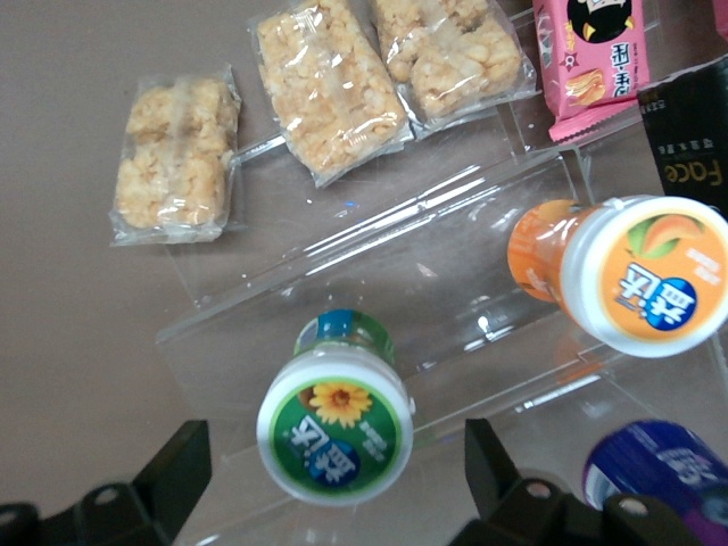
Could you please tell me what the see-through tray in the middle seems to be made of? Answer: It seems to be made of clear plastic.
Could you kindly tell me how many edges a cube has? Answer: Twelve edges
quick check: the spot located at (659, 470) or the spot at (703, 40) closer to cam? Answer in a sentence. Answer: Between the spot located at (659, 470) and the spot at (703, 40), the one closer to the camera is the spot located at (659, 470).
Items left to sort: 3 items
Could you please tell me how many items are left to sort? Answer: 3 items
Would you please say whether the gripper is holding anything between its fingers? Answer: No, it isn't.
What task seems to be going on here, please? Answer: Picking up or sorting packaged items
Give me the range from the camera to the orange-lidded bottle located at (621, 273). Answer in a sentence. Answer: The range from the camera to the orange-lidded bottle located at (621, 273) is 5.6 inches.
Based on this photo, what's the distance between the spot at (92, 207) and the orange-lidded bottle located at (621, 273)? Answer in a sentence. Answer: The 3D distance between the spot at (92, 207) and the orange-lidded bottle located at (621, 273) comes to 12.8 inches.
